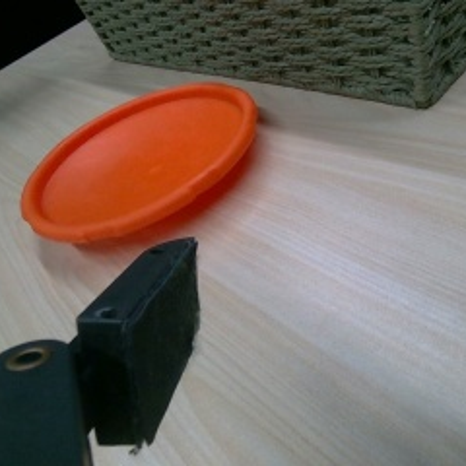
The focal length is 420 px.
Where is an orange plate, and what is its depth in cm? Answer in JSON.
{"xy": [152, 152], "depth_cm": 28.1}
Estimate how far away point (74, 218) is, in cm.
24.0
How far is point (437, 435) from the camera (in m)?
0.12
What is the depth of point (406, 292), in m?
0.16
